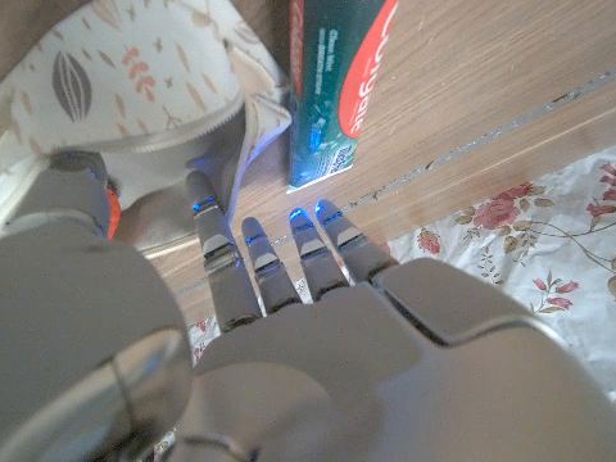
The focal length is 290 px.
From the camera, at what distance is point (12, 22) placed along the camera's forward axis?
0.289 ft

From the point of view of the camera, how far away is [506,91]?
236 mm

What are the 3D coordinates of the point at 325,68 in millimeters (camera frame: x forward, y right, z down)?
(112, 6, -57)

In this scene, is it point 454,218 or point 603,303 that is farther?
point 454,218

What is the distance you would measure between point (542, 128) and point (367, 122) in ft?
0.760

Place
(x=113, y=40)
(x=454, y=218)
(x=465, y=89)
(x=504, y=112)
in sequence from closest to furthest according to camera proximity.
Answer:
(x=113, y=40)
(x=465, y=89)
(x=504, y=112)
(x=454, y=218)

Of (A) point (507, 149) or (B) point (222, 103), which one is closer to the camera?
(B) point (222, 103)

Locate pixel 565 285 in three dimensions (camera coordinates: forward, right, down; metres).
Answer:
(0.440, 0.355, 0.071)

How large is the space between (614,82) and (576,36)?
0.121 m

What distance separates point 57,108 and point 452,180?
385mm

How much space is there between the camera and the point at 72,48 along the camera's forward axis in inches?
3.39

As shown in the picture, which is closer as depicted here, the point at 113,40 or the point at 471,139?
the point at 113,40

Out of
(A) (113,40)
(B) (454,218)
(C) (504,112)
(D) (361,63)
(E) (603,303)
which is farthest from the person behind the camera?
(B) (454,218)

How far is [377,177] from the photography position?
29.5 centimetres

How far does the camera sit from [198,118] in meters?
0.100

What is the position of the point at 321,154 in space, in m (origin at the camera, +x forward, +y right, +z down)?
(0.177, 0.007, -0.042)

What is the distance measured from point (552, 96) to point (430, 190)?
0.451ft

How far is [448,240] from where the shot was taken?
0.526 metres

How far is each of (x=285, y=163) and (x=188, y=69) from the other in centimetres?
12.6

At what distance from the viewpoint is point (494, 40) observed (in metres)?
0.181

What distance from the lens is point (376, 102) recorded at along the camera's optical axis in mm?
192

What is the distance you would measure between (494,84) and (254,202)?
7.73 inches

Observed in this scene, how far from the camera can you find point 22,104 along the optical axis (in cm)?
9.0
